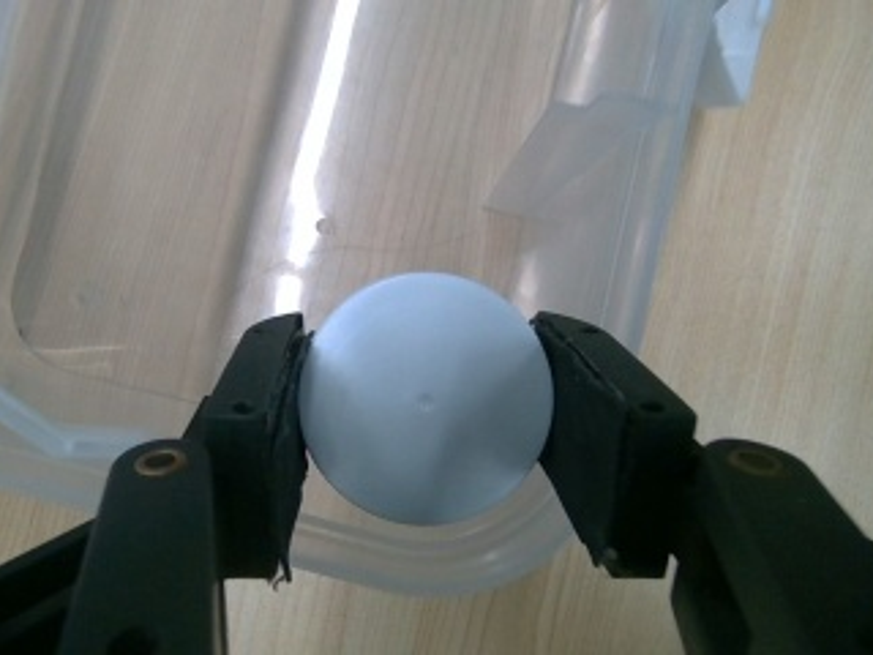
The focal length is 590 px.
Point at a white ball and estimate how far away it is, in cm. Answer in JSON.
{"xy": [426, 388], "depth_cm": 8.6}
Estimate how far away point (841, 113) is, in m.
0.205
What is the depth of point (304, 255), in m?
0.211
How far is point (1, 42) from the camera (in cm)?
21.8
